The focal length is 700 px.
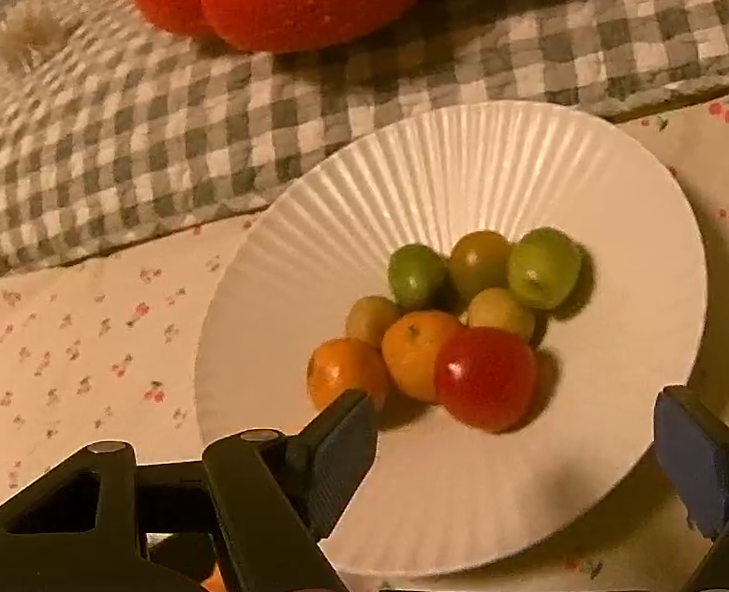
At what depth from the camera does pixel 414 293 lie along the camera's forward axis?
0.29 metres

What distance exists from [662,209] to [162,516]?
0.21 meters

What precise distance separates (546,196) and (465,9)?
13.3 centimetres

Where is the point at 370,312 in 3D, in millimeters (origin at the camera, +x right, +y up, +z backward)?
(2, -7, -292)

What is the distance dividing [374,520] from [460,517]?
0.107 feet

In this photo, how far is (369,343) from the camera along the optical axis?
28.8 centimetres

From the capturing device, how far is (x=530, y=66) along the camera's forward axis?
331 millimetres

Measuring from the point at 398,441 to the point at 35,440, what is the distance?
25.7 centimetres

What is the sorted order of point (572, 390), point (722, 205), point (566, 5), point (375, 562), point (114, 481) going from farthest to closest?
point (566, 5)
point (722, 205)
point (572, 390)
point (375, 562)
point (114, 481)

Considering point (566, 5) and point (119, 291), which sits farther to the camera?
point (119, 291)

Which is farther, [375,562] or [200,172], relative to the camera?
[200,172]

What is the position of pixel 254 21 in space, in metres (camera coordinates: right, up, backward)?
(-0.062, 0.140, -0.342)

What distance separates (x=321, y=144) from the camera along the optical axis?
37.8 cm

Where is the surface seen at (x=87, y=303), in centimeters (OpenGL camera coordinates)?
(-19.0, -0.8, -45.2)

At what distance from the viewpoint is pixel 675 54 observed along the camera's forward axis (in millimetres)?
297

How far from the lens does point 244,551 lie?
0.237 feet

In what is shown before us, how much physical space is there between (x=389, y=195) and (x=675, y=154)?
0.14 m

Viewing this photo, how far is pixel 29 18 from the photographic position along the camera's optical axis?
0.60 m

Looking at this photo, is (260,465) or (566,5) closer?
(260,465)

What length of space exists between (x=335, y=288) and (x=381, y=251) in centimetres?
2.7

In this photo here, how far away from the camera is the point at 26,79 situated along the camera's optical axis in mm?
601

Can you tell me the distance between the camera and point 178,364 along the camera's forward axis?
1.219 feet

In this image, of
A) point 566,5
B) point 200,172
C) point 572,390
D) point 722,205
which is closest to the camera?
point 572,390
